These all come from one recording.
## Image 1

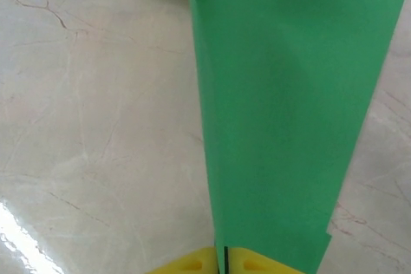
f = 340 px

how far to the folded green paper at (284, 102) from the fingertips Approximately 6.0 centimetres.
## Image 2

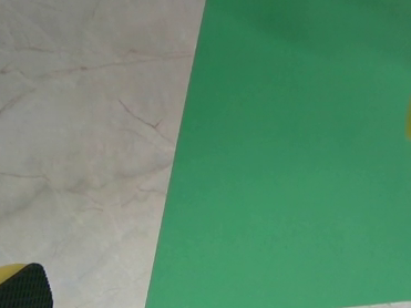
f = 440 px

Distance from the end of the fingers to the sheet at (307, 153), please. Approximately 11.0 centimetres.
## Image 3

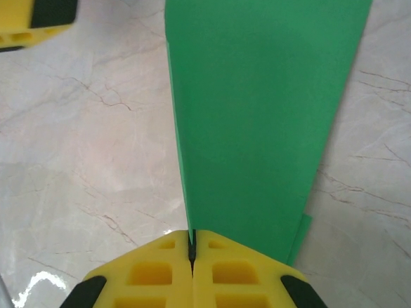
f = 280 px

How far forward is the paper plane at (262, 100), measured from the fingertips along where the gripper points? Approximately 5.6 centimetres.
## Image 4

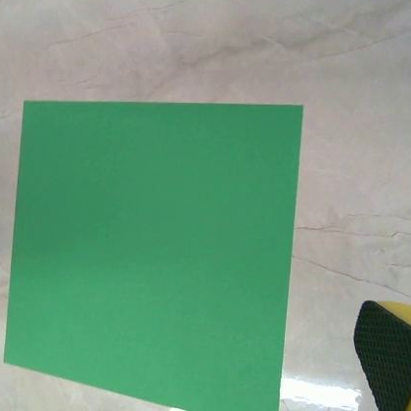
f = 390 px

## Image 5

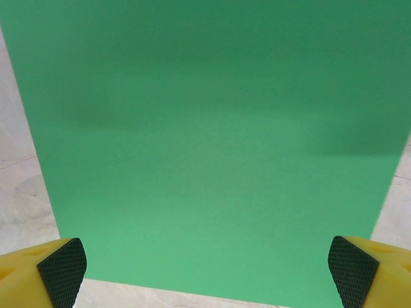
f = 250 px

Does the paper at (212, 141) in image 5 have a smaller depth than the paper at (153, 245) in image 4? Yes.
